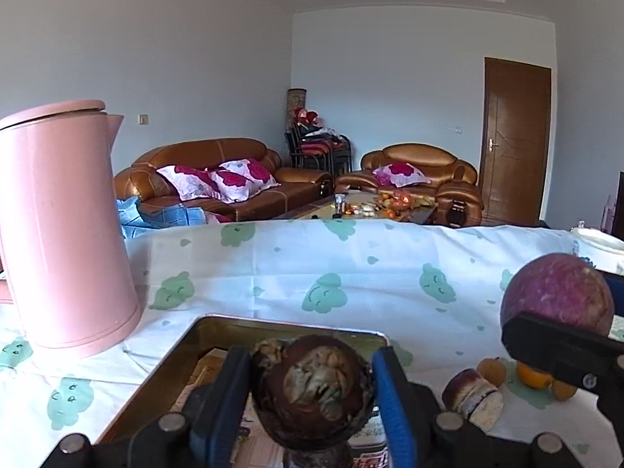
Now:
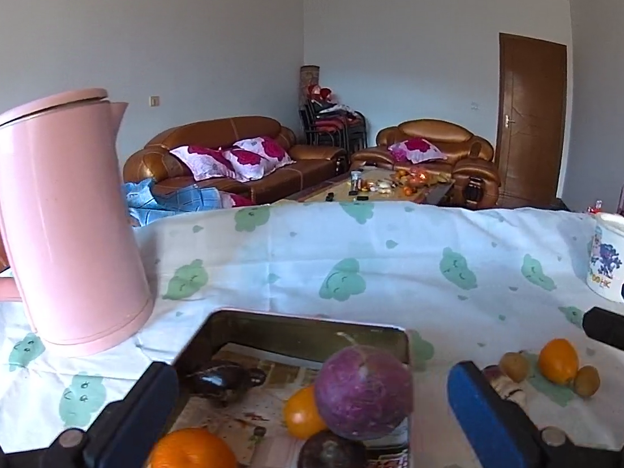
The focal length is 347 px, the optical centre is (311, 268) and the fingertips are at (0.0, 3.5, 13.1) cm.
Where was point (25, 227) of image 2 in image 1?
[21, 230]
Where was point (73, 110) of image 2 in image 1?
[73, 118]
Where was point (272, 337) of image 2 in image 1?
[257, 343]
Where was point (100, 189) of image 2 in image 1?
[95, 196]
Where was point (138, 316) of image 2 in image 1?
[126, 323]
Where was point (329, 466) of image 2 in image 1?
[315, 462]
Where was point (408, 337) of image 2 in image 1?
[388, 344]
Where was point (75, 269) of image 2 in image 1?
[68, 274]
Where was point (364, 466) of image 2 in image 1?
[348, 463]
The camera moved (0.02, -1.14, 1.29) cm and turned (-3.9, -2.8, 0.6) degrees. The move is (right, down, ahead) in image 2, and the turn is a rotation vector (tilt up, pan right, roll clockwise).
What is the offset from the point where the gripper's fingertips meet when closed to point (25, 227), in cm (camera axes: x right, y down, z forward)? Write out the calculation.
Match in image 1: (21, 230)
Lens distortion: too large to triangulate
Depth ≈ 21.5 cm
Right of the camera ≈ -24.0 cm
Down from the camera ≈ -3.4 cm
Offset = (right, down, depth) - fingertips = (-24.0, -3.4, 21.5) - (0.0, 3.5, 13.1) = (-24.0, -6.9, 8.4) cm
Between the fingers? no
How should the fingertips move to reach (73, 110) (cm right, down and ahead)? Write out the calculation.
Match in image 1: (73, 118)
Lens distortion: too large to triangulate
Depth ≈ 20.3 cm
Right of the camera ≈ -18.7 cm
Down from the camera ≈ -12.4 cm
Offset = (right, down, depth) - fingertips = (-18.7, -12.4, 20.3) - (0.0, 3.5, 13.1) = (-18.7, -15.9, 7.2) cm
Between the fingers? no
